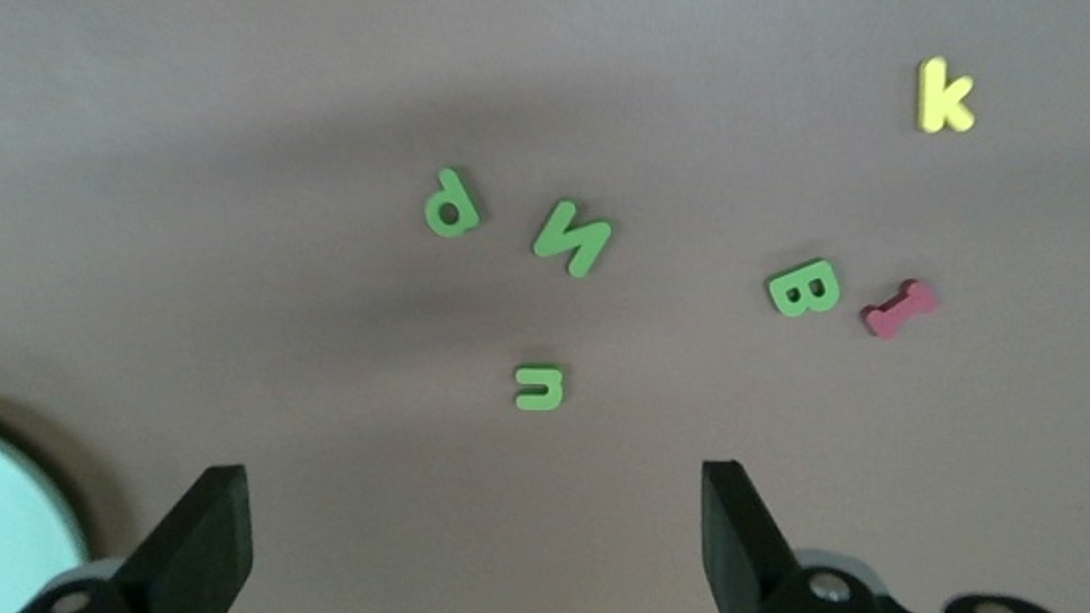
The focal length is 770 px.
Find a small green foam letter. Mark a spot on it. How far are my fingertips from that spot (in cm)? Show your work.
Where the fingertips would meet: pixel (476, 474), depth ≈ 16.4 cm
Small green foam letter: pixel (555, 239), depth ≈ 38.5 cm
Forward = object depth - fingertip depth = 38.5 - 16.4 = 22.1 cm
Right of the fingertips ≈ 2.5 cm
Down from the fingertips ≈ -3.7 cm
Distance = √(forward² + right² + down²) = √(22.1² + 2.5² + (-3.7)²) = 22.5 cm
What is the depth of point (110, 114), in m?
0.40
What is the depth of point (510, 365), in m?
0.41
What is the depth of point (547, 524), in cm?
42.3
